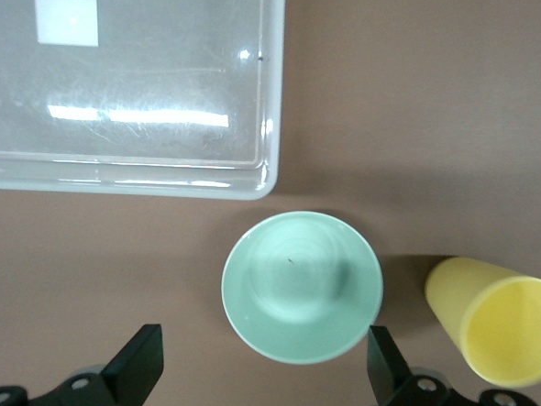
- Where does the yellow cup sit, left or right, with respect to the gripper?
= right
- Should the hand be moved left or right to match up with the small white label?
= left
- Does the mint-green bowl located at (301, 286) appear on the left or right relative to the tool tip?
= right
- What advance is still needed to bring the fingertips level with the mint-green bowl, in metres? Digits only.
= 0.14
